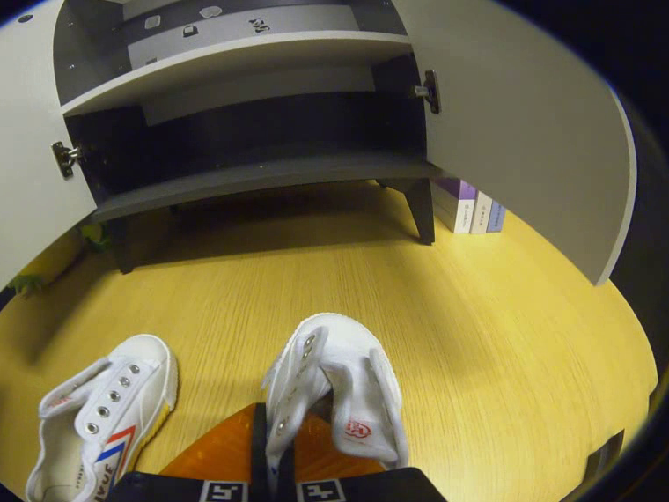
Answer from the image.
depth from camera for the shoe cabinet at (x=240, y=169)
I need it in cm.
34.8 cm.
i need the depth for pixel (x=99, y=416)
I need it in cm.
10.3 cm.
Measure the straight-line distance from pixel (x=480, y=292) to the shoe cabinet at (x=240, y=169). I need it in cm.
34.4 cm.
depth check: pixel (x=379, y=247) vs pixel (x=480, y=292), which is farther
Pixel (x=379, y=247).
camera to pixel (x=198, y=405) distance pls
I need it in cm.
18.1 cm.
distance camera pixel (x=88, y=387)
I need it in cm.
11.7 cm.
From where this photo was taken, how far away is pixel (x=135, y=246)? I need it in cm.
42.7 cm.
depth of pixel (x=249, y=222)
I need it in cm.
46.8 cm.
